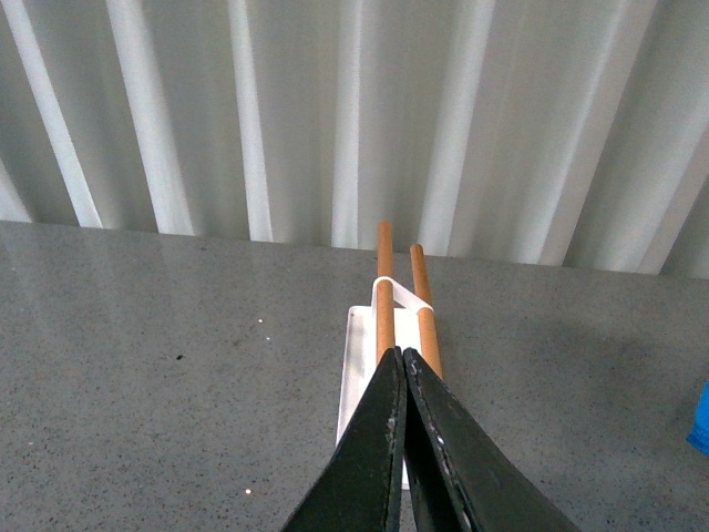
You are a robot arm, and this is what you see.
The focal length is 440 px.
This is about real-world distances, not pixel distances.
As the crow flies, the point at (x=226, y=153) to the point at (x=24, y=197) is 37 cm.
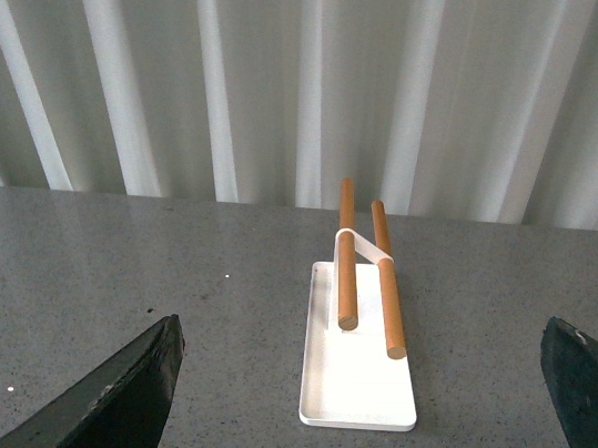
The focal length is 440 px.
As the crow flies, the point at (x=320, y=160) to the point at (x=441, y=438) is 45 cm.
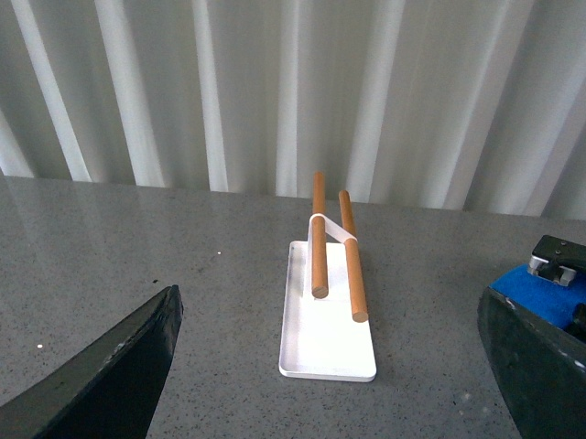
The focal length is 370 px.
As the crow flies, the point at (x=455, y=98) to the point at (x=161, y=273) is 56 cm.
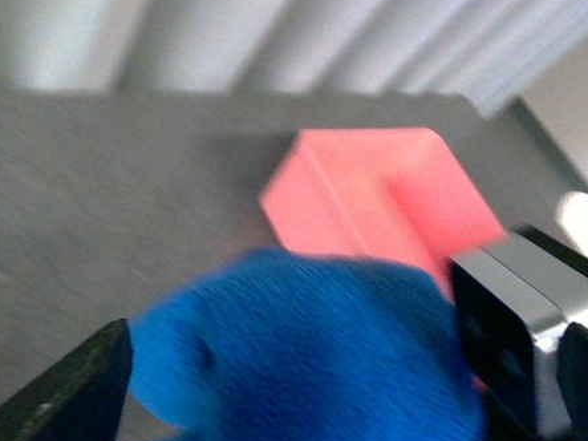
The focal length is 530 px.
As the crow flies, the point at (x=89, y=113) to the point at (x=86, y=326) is 23 cm.
